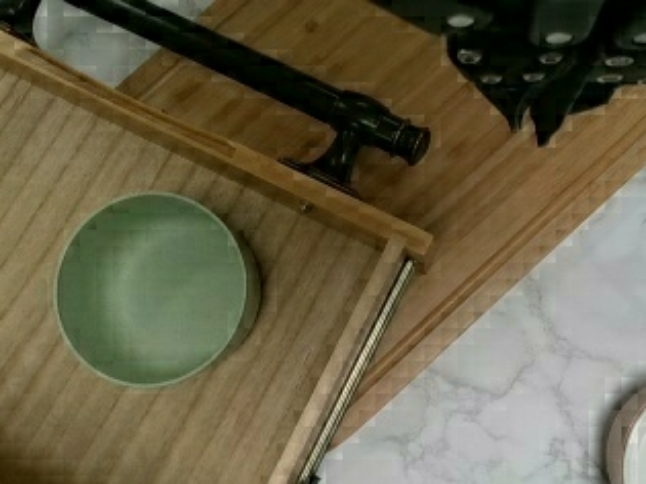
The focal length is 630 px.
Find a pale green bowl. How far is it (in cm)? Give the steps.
Pixel: (152, 288)
Edges: (101, 209), (206, 366)
Size in the image = sqrt((206 - 101)**2 + (366 - 209)**2) = 189 px
Real size ~ 11.7 cm
Distance from the camera = focal length * real size / size in the image = 630 * 11.7 / 189 = 39.0 cm
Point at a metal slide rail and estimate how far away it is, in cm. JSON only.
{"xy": [361, 370], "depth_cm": 37.2}
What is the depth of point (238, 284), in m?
0.426
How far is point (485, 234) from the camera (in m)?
0.435
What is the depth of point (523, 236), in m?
0.433
